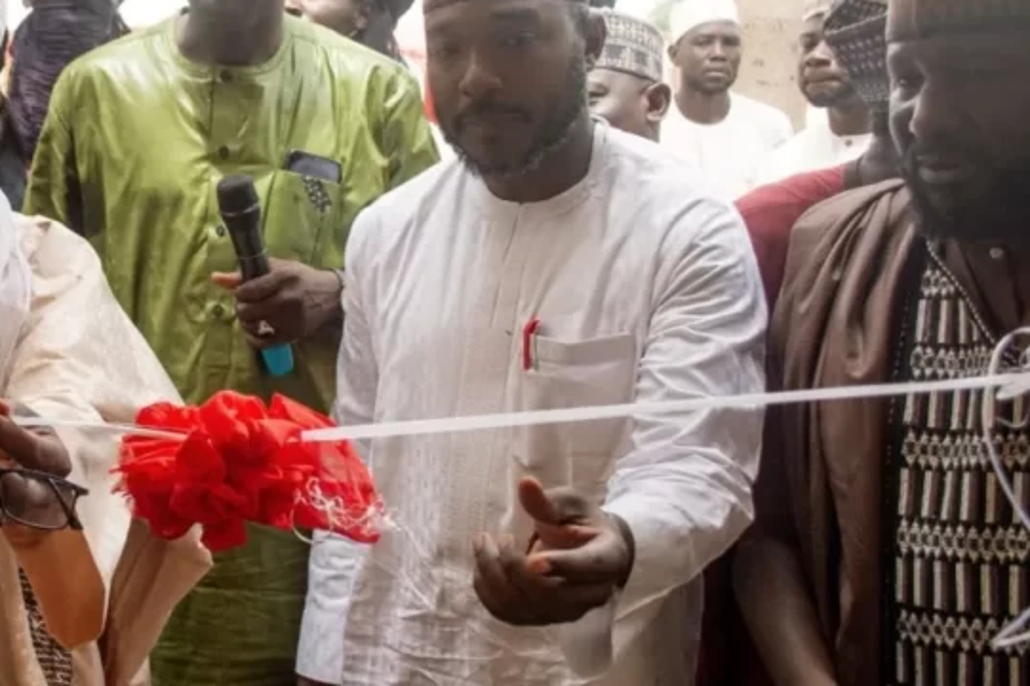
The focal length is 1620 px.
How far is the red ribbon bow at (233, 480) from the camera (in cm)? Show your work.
Opposite edges: (119, 485), (368, 470)
True size ≈ 33.9 cm
Size in pixels = √((368 − 119)² + (485 − 470)²) = 249 px
Distance from the camera = focal length × true size / size in pixels = 1620 × 33.9 / 249 = 220.6 cm
